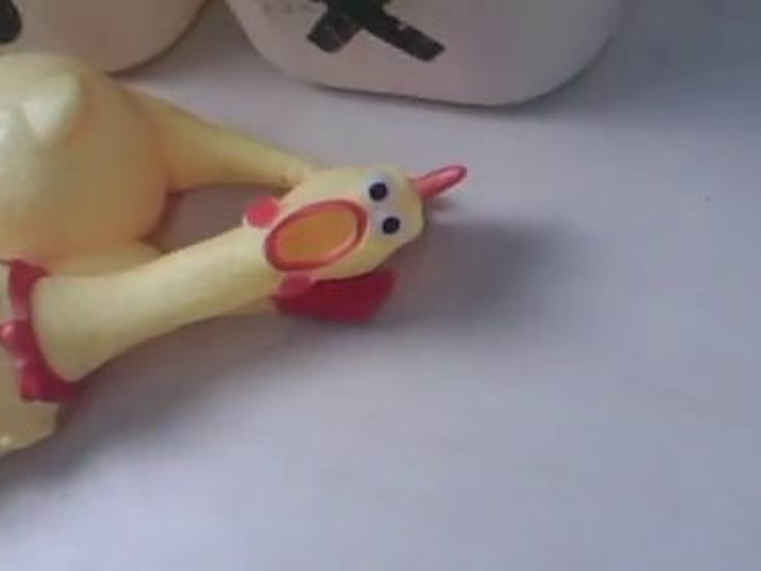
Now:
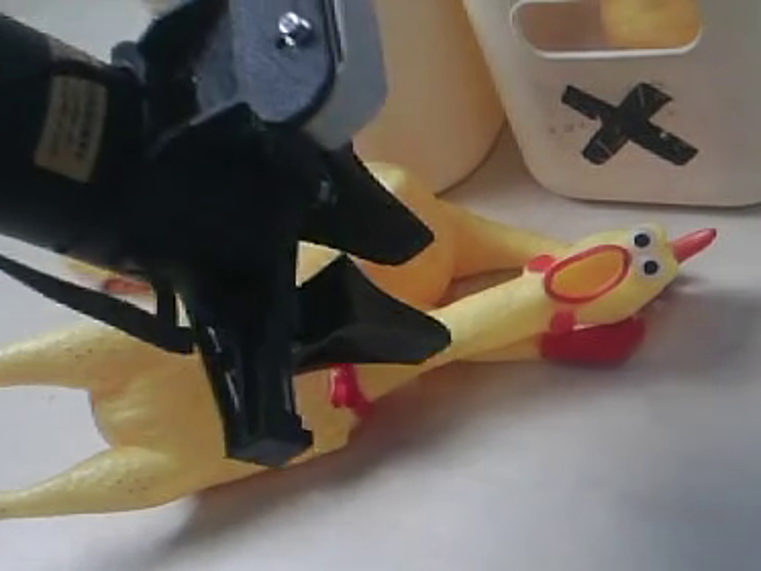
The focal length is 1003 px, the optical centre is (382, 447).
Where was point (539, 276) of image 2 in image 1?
[261, 234]
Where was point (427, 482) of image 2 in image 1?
[156, 471]
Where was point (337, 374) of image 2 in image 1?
[22, 364]
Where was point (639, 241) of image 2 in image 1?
[375, 193]
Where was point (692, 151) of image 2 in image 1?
[437, 47]
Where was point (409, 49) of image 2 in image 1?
out of view
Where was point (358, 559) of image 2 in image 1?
out of view
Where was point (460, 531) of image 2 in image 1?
[197, 535]
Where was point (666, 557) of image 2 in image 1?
[422, 565]
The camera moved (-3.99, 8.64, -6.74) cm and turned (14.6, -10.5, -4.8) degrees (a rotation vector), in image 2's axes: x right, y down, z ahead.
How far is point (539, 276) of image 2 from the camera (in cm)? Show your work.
Match in image 1: (261, 234)
Lens distortion: small
With the camera's turn undone = (261, 234) rotated by (-14.6, 10.5, 4.8) degrees = (454, 492)
Parallax in y = 492 − 276 = 216 px
Pixels from centre = 492 − 447 = 45 px
Depth = (focal length × move down − pixels from centre × move ahead) / parallax = (1003 × 8.64 − 45 × (-6.74)) / 216 = (8665.92 − (-303.3)) / 216 = 8969.22 / 216 = 41.5 cm
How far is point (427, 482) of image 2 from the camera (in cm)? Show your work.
Match in image 1: (156, 471)
Lens distortion: small
With the camera's turn undone = (156, 471) rotated by (-14.6, 10.5, 4.8) degrees = (327, 719)
Parallax in y = 719 − 482 = 237 px
Pixels from centre = 719 − 447 = 272 px
Depth = (focal length × move down − pixels from centre × move ahead) / parallax = (1003 × 8.64 − 272 × (-6.74)) / 237 = (8665.92 − (-1833.28)) / 237 = 10499.2 / 237 = 44.3 cm
